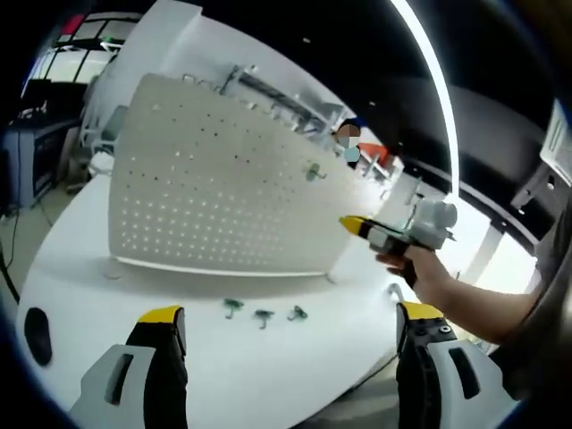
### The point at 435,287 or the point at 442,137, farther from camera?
The point at 442,137

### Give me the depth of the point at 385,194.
4.636 meters

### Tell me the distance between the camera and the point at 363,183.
0.540 meters

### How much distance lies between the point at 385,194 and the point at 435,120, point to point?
2.781 meters

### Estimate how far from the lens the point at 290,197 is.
0.430 meters

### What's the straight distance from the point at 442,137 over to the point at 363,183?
3.335 meters

